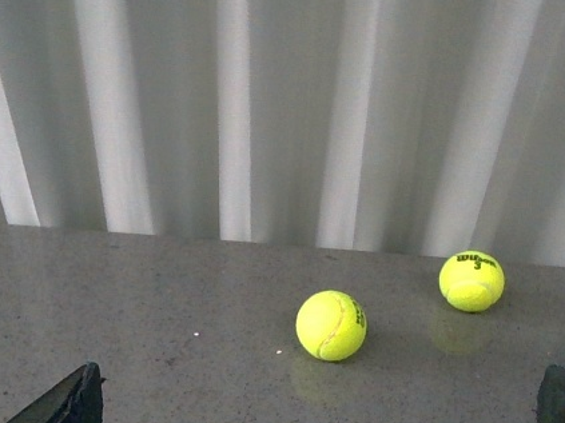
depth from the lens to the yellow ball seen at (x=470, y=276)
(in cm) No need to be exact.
58 cm
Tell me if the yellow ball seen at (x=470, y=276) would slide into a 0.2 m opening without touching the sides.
yes
